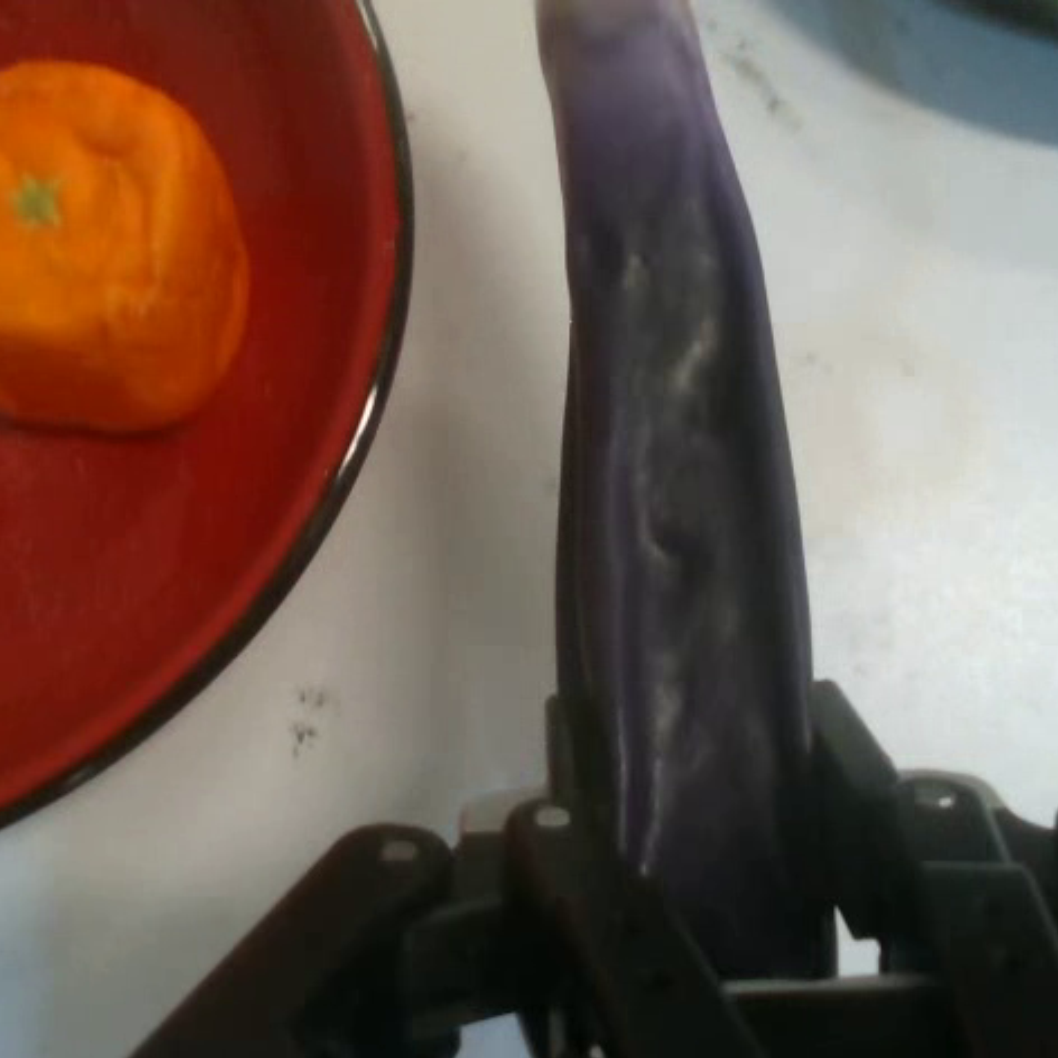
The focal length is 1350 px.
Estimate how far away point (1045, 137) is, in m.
0.29
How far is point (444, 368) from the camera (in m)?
0.28
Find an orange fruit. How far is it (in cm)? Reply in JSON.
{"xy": [77, 240], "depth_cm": 23.1}
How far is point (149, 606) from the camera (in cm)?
26.2
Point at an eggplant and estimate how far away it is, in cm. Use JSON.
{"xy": [684, 639], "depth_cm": 16.3}
